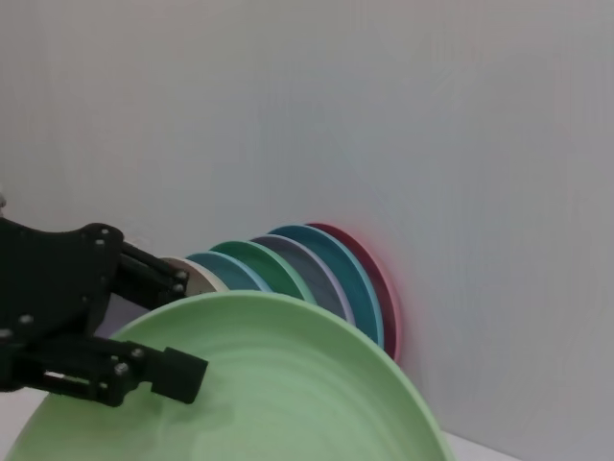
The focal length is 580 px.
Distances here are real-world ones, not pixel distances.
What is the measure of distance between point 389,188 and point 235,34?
0.735 ft

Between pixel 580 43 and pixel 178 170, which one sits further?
pixel 178 170

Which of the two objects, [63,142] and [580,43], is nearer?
[580,43]

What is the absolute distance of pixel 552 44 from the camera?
40.6cm

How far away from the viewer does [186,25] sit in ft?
2.050

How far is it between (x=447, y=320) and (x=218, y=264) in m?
0.213

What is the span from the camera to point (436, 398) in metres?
0.559

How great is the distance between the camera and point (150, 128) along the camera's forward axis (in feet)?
2.373

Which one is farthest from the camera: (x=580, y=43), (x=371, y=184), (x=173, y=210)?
(x=173, y=210)

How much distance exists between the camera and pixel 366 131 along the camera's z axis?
0.522 meters

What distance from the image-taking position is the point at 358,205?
1.811ft

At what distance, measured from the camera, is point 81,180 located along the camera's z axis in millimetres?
864

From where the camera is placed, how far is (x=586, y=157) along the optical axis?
1.354ft

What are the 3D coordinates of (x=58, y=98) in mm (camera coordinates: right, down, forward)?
(-367, -192, 843)

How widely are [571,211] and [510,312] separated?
3.96 inches

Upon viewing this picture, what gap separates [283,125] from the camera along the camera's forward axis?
58.2 centimetres

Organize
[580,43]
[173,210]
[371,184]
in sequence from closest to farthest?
[580,43], [371,184], [173,210]

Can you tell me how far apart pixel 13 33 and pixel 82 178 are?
9.61 inches

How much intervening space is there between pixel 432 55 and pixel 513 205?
13.4 centimetres

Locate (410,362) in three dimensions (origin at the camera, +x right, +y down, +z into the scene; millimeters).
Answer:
(94, 127, 568)

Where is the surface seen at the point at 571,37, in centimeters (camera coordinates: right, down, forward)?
(17.4, -13.1, 39.7)

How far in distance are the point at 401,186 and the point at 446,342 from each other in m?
0.149

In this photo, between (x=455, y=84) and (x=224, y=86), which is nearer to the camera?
(x=455, y=84)
